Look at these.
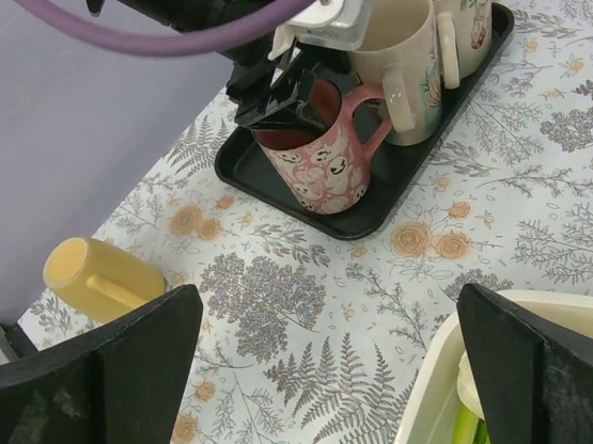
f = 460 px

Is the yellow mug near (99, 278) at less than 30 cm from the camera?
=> No.
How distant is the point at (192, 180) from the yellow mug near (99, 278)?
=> Around 19.6 cm.
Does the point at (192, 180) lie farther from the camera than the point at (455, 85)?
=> Yes.
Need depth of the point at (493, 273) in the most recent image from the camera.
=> 39.7 cm from the camera.
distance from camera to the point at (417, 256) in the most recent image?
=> 43.4 cm.
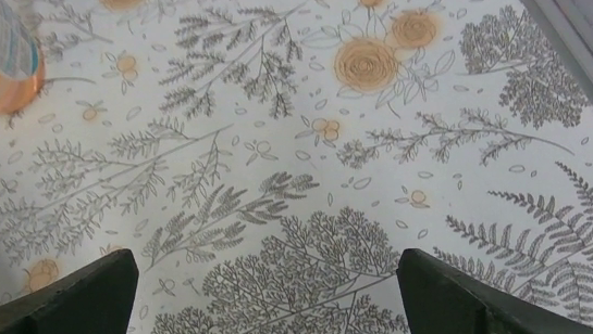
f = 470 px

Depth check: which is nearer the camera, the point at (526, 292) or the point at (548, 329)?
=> The point at (548, 329).
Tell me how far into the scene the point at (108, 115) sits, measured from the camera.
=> The camera is 29.8 cm from the point at (108, 115).
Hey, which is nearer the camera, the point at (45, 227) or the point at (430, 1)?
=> The point at (45, 227) is closer to the camera.
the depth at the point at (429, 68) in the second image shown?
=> It's 30.3 cm away.
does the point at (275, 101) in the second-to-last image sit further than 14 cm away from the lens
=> Yes.
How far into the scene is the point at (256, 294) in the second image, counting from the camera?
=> Looks like 25.0 cm.
